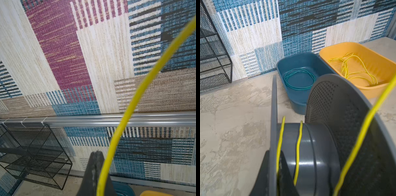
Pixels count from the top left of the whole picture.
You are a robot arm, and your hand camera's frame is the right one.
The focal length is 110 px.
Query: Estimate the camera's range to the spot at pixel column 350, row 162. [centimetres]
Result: 10.0 centimetres
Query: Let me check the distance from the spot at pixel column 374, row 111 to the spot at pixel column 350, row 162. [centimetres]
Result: 4.3 centimetres
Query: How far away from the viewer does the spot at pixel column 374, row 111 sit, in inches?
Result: 3.4 inches
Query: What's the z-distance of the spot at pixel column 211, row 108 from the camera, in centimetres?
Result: 37.0 centimetres
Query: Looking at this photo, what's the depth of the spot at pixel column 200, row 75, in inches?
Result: 15.3 inches
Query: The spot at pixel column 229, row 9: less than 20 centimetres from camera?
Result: Nope
